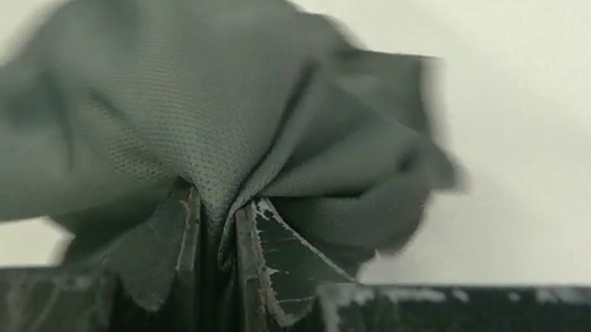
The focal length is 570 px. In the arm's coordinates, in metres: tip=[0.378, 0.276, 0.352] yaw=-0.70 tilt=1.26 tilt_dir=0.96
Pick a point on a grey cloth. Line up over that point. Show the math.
Grey cloth: pixel (178, 81)
Where the gripper would land: (221, 189)
Error right in the image ≈ 0.001 m
Error up in the image ≈ 0.015 m
Image right, in the arm's axes = (cos(yaw), sin(yaw)) = (cos(-0.70), sin(-0.70)) = (0.765, -0.644)
Image up, in the arm's axes = (-sin(yaw), cos(yaw)) = (0.644, 0.765)
Move = error right × image right + error up × image up = 0.001 × (0.765, -0.644) + 0.015 × (0.644, 0.765) = (0.010, 0.011) m
New position = tip + move = (0.378, 0.276) + (0.010, 0.011) = (0.388, 0.287) m
Distance to move = √(0.010² + 0.011²) = 0.015 m
Lined up already (within 0.02 m)? 0.015 < 0.02, so yes
